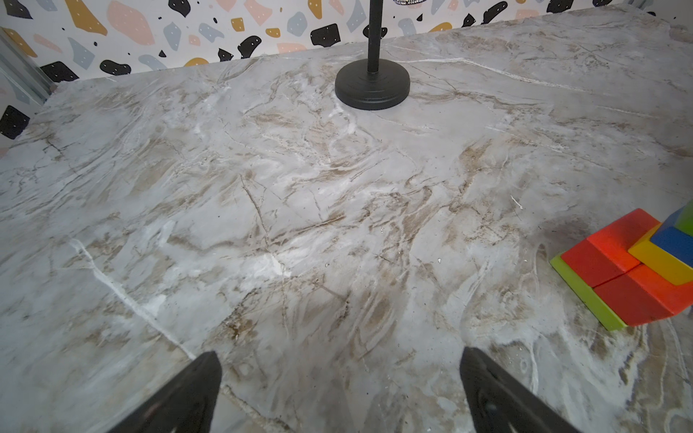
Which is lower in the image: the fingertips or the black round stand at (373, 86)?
The fingertips are lower in the image.

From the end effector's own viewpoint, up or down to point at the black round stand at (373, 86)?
Up, in the image.

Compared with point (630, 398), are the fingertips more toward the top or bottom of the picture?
The fingertips are nearer the top of the picture than point (630, 398).

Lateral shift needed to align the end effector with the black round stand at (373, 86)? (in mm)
Probably 49 millimeters right.

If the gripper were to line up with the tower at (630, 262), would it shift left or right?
Easy: right.

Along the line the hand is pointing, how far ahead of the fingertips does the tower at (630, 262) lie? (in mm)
About 78 millimeters along the axis.

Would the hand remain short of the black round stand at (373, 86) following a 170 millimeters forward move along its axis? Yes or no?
Yes.

